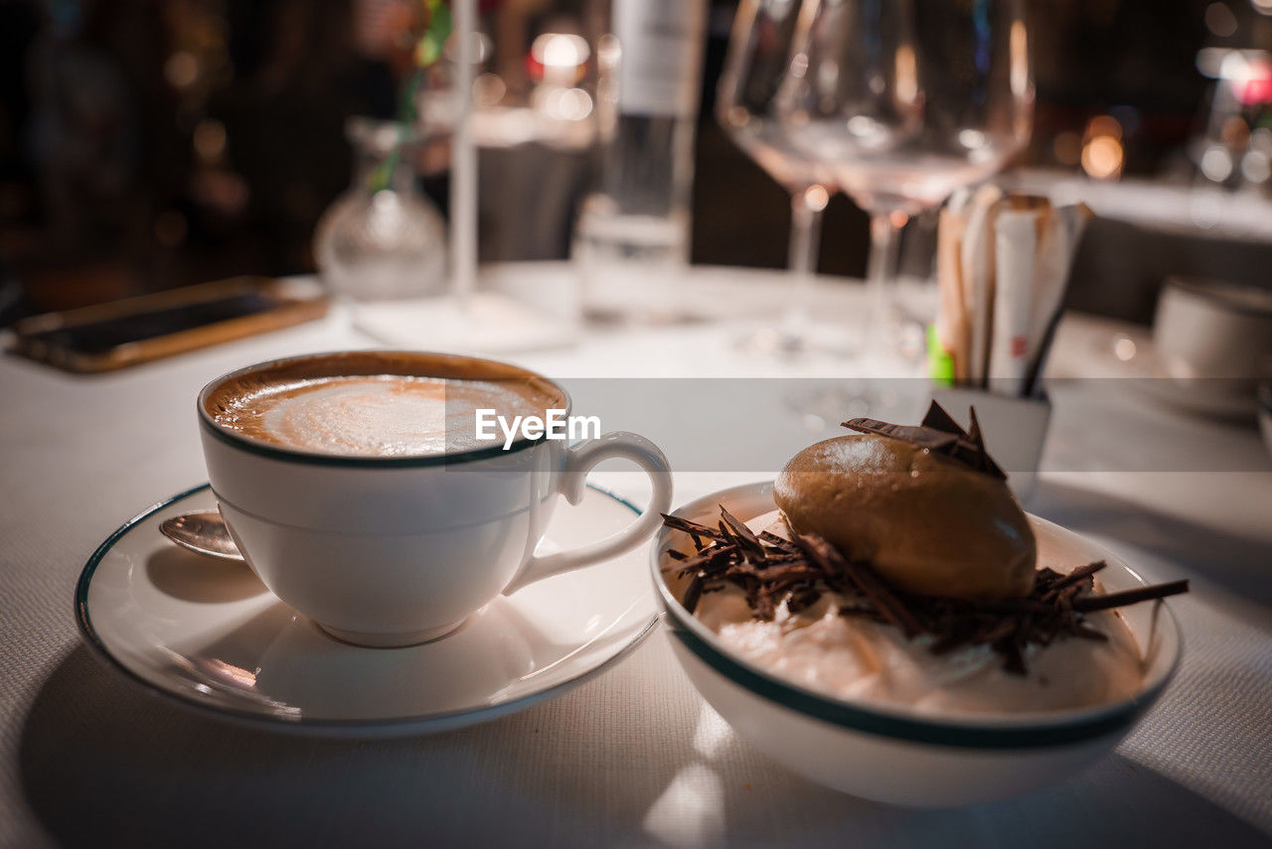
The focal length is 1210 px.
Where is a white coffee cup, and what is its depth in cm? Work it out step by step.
Location: (408, 515)
Endpoints: (226, 515), (668, 507)
Size in the image = sqrt((668 - 226)^2 + (515 - 507)^2) = 442 px
Actual size ≈ 11.3 cm
Depth = focal length * actual size / size in the image = 1210 * 11.3 / 442 = 30.9 cm
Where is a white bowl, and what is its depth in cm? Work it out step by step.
Location: (902, 731)
Endpoints: (685, 670), (1135, 720)
Size in the image = sqrt((1135 - 685)^2 + (720 - 670)^2) = 453 px
Actual size ≈ 9.6 cm
Depth = focal length * actual size / size in the image = 1210 * 9.6 / 453 = 25.6 cm
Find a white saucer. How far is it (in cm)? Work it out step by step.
Location: (345, 682)
Endpoints: (80, 627), (640, 636)
Size in the image = sqrt((640 - 80)^2 + (636 - 627)^2) = 560 px
Actual size ≈ 14.9 cm
Depth = focal length * actual size / size in the image = 1210 * 14.9 / 560 = 32.2 cm
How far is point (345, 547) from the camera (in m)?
0.304
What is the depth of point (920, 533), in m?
0.288
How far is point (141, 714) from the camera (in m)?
0.303
